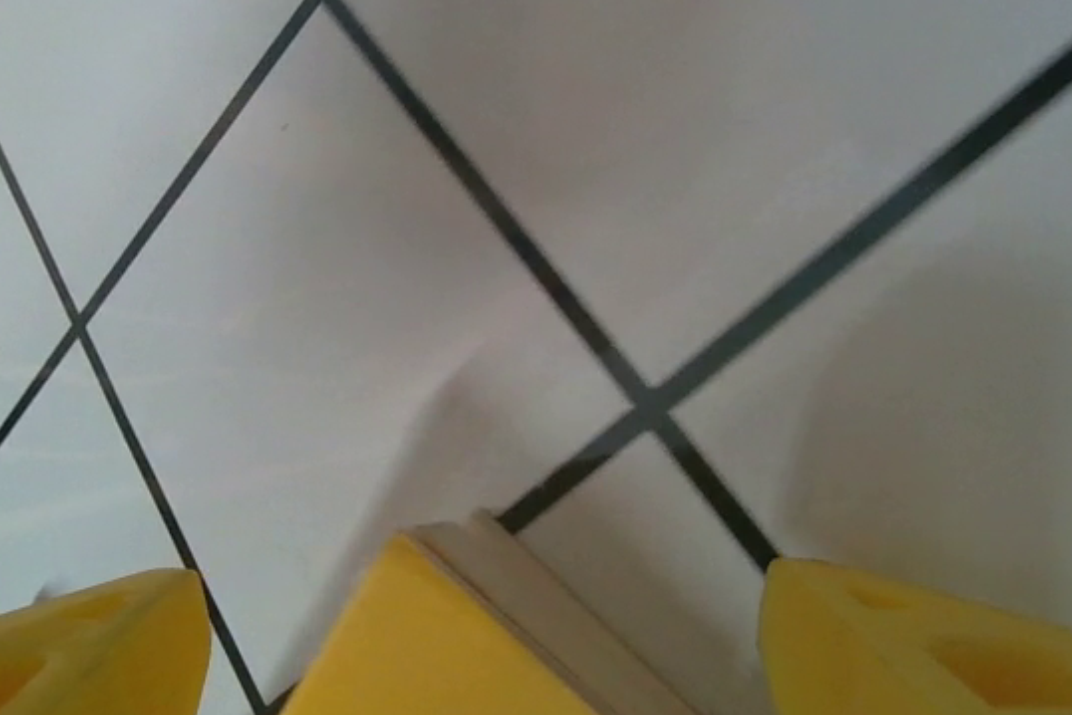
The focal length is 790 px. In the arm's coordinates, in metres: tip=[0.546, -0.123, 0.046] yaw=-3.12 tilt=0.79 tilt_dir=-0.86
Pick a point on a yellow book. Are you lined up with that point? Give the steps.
Yellow book: pixel (461, 670)
Spot straight below the gripper: (585, 562)
Gap right in the picture ≈ -0.010 m
Gap up in the picture ≈ -0.013 m
Picture right, in the arm's axes = (cos(yaw), sin(yaw)) = (cos(-3.12), sin(-3.12)) = (-1.000, -0.022)
Picture up, in the arm's axes = (-sin(yaw), cos(yaw)) = (0.022, -1.000)
Move = gap right · picture right + gap up · picture up = -0.010 · (-1.000, -0.022) + (-0.013) · (0.022, -1.000) = (0.010, 0.013) m
Goal = tip + move = (0.546, -0.123) + (0.010, 0.013) = (0.556, -0.110) m
Distance to move = √(0.010² + 0.013²) = 0.016 m
Lined up (within 0.02 m)? 0.016 < 0.02, so yes
